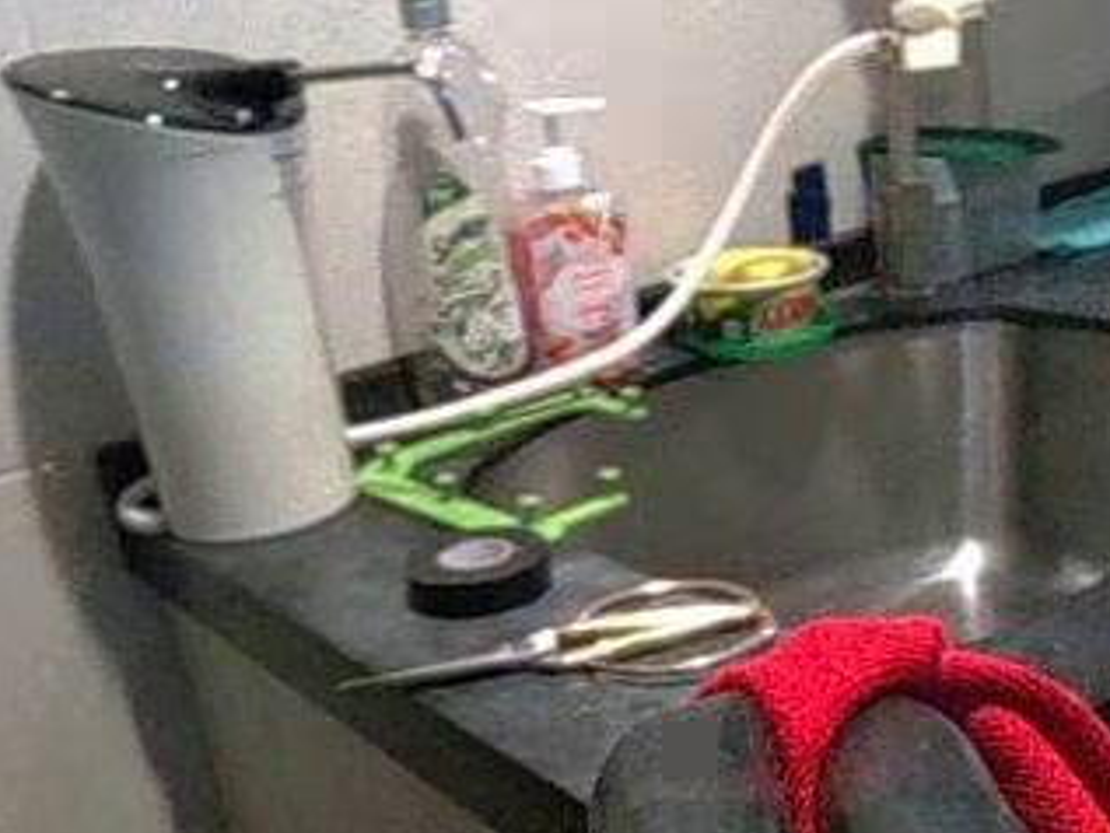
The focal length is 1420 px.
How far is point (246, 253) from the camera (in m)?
0.714
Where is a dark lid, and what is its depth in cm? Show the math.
Position in the image: (145, 85)
Opposite edges: (5, 77), (301, 98)
Size in the image = √((301 − 5)² + (98 − 77)²) = 297 px
Real size ≈ 14.3 cm
Distance = focal length × real size ÷ size in the image = 1420 × 14.3 ÷ 297 = 68.4 cm
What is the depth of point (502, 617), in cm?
64.7
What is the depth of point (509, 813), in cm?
56.9
